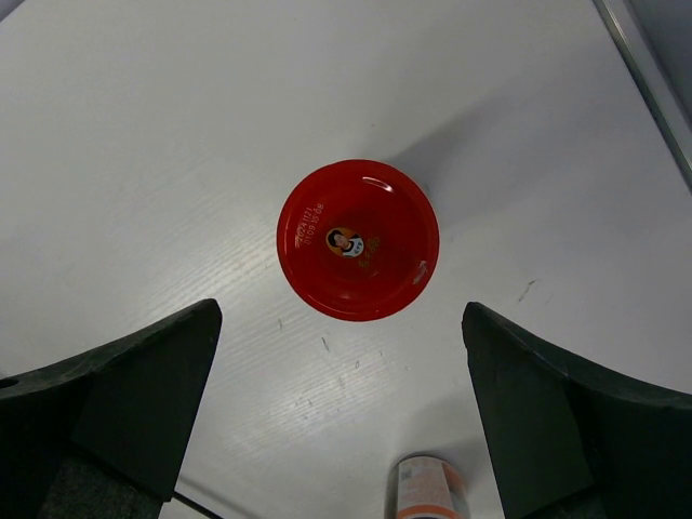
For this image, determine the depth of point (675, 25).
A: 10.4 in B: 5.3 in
A
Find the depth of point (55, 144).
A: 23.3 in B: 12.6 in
B
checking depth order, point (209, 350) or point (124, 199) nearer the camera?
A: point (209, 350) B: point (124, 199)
A
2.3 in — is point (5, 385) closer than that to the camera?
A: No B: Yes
A
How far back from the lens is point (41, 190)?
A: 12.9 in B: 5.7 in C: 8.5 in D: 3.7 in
A
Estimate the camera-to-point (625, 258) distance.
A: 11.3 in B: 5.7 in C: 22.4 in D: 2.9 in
A
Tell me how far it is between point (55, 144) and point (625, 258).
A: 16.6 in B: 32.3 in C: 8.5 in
A
